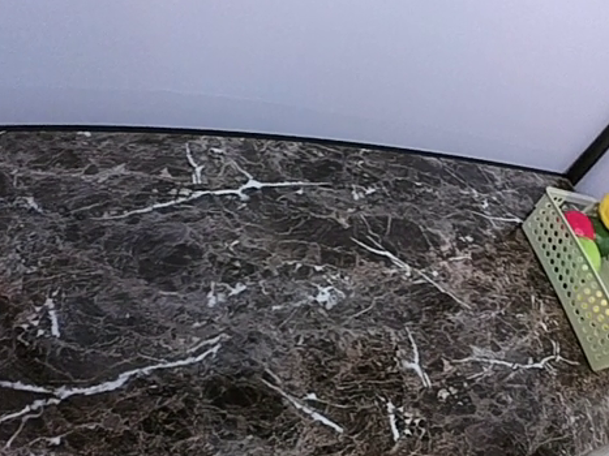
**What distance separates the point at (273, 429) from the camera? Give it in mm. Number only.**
346

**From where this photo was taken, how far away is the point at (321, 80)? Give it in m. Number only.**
0.579

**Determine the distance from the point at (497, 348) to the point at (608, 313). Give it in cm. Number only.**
18.1

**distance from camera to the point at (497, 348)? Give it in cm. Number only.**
48.4

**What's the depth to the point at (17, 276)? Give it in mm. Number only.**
350

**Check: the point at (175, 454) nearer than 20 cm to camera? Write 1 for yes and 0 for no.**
0

